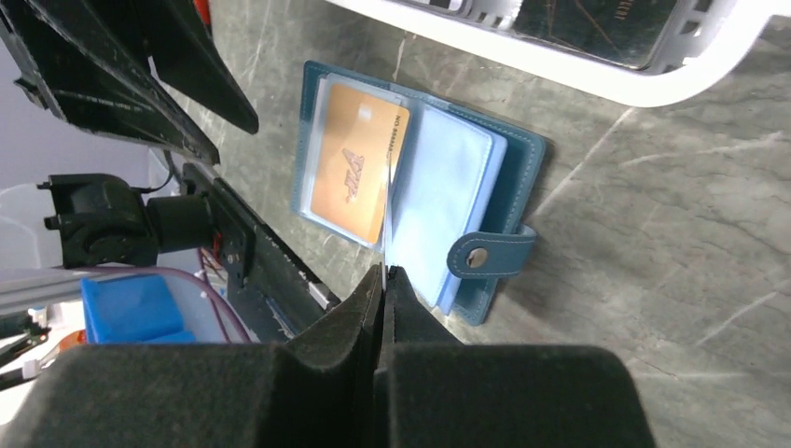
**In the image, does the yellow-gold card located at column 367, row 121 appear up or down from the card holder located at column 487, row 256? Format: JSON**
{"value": "up"}

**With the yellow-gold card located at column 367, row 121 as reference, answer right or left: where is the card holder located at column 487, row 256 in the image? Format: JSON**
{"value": "right"}

